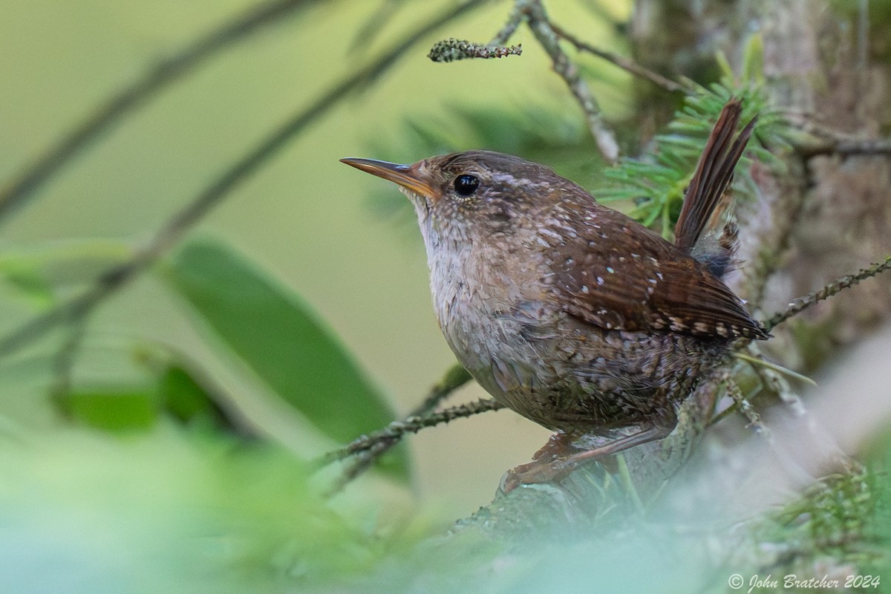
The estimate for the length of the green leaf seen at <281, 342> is 8.1 cm.
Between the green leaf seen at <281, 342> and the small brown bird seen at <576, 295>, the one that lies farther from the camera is the green leaf.
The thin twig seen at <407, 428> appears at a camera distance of 25.2 cm.
